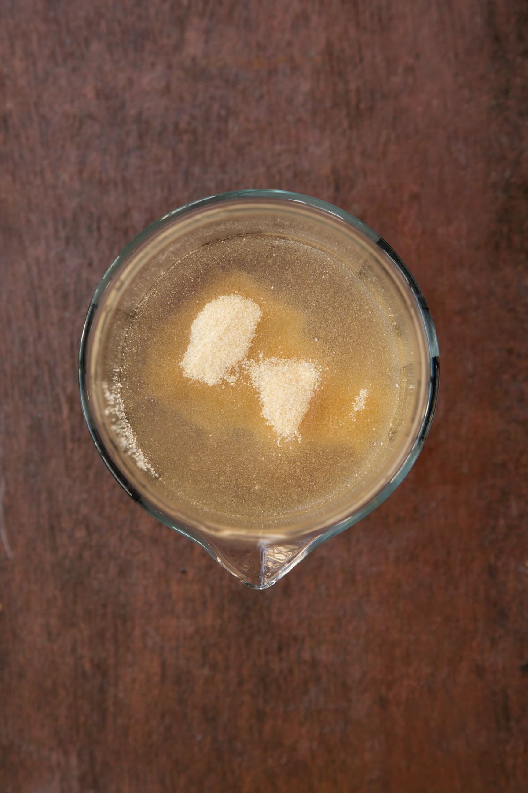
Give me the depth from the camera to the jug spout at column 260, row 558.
about 0.245 m
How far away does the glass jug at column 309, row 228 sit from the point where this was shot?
about 0.250 m
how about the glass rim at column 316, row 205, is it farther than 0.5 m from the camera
nope
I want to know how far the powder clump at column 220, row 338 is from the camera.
about 0.239 m
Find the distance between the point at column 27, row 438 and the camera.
about 0.285 m
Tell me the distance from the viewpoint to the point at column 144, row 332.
about 0.247 m
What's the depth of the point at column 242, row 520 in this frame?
about 0.251 m
